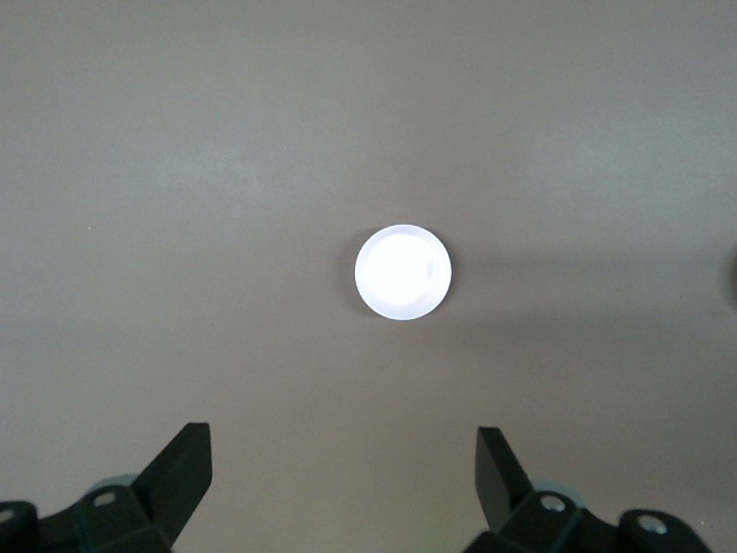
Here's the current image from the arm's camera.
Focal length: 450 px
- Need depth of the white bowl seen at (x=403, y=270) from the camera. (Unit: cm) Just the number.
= 60.0
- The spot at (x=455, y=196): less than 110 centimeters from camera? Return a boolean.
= true
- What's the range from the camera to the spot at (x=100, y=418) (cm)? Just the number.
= 64.0
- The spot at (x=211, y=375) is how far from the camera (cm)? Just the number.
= 62.8
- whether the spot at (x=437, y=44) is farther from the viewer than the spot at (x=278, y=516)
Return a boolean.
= false
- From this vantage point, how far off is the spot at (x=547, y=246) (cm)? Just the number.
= 59.4
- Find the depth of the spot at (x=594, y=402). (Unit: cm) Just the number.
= 62.0
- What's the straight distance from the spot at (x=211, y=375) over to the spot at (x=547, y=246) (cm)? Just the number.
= 49.1
